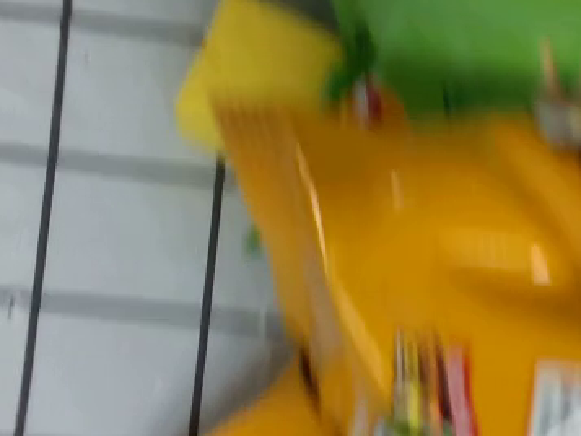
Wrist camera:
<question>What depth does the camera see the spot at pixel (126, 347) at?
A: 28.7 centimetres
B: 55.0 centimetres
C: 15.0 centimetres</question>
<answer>A</answer>
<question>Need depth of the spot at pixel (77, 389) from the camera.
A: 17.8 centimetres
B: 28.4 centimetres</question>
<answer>B</answer>
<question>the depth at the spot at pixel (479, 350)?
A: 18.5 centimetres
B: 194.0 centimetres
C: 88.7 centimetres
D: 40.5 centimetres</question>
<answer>A</answer>
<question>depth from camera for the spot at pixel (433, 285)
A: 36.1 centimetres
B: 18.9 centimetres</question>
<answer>B</answer>
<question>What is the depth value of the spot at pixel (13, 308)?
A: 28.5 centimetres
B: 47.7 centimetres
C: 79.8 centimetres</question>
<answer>A</answer>
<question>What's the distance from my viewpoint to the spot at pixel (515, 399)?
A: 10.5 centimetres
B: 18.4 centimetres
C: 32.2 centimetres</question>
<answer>B</answer>
